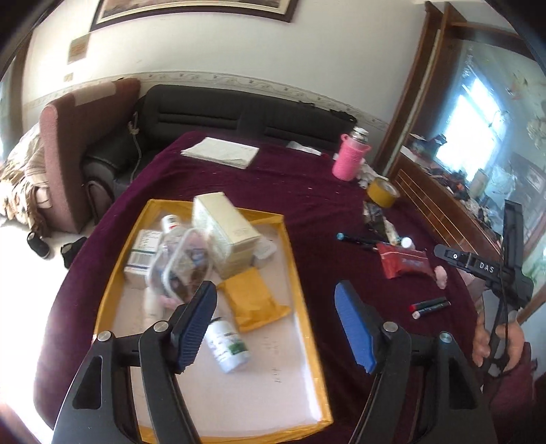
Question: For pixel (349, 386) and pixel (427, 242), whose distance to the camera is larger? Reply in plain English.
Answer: Pixel (427, 242) is deeper.

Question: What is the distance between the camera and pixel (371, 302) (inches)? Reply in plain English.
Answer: Estimated at 12.0 in.

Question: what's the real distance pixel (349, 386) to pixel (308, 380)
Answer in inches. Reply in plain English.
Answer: Just about 2.3 in.

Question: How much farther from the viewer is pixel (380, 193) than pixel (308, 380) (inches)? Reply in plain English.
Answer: Estimated 15.8 in.

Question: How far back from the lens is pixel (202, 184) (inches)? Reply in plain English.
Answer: It's roughly 16.9 in from the lens.

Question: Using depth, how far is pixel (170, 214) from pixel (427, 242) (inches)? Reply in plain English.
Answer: ~26.1 in

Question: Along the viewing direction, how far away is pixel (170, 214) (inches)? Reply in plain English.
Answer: Close to 11.0 in.

